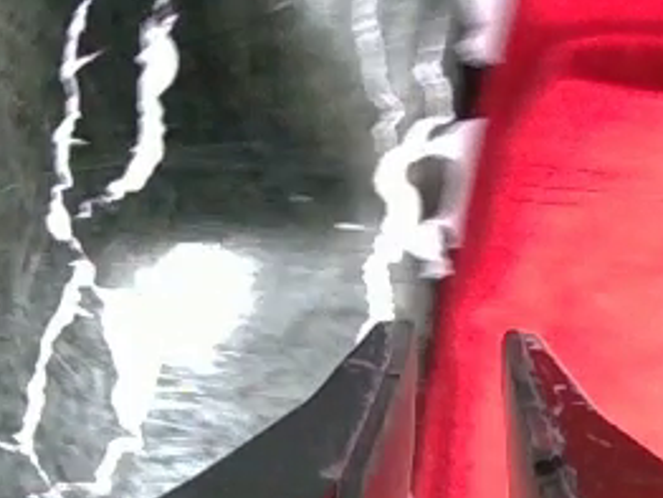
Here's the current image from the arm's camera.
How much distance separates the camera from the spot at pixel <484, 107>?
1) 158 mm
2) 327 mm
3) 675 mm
1) 158 mm
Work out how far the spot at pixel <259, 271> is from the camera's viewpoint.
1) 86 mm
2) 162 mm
2) 162 mm
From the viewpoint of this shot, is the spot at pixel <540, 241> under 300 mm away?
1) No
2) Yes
2) Yes
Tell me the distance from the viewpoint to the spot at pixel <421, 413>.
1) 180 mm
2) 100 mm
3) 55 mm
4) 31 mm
1) 180 mm
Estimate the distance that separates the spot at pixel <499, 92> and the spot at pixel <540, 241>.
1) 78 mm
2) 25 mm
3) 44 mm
2) 25 mm
